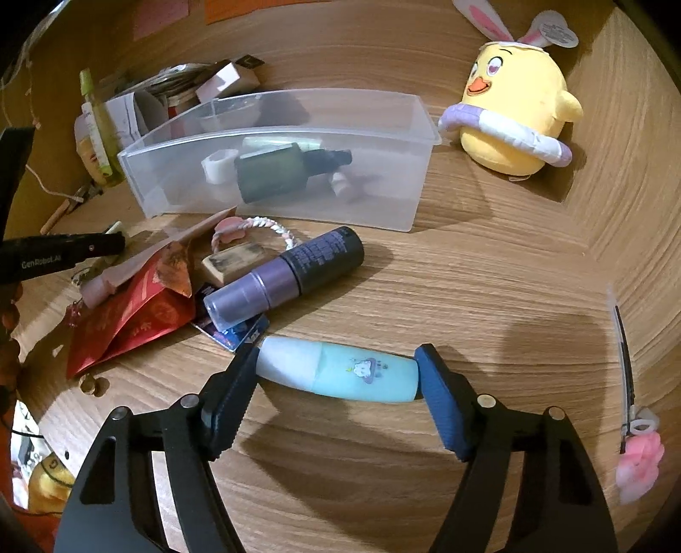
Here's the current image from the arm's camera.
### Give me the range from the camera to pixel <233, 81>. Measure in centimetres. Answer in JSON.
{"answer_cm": 26.2}

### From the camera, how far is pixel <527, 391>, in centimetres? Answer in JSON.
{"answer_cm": 10.5}

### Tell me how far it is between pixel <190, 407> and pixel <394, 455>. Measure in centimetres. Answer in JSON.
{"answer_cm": 8.4}

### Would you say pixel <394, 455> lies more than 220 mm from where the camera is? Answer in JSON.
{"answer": false}

